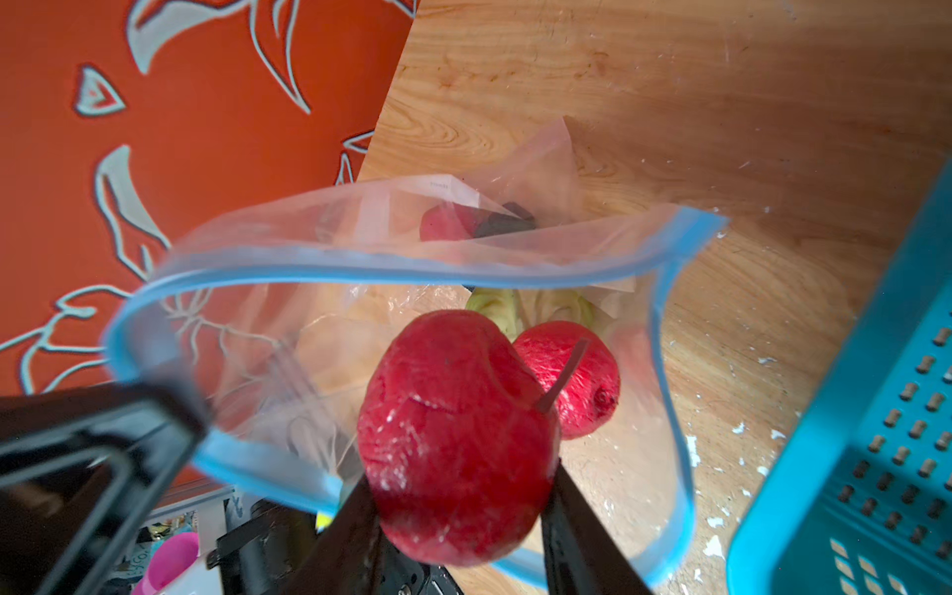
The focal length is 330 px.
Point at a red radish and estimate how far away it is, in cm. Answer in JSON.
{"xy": [457, 443], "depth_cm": 7.2}
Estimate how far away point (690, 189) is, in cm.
24.7
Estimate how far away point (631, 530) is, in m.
0.245
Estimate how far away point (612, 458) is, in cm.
25.9
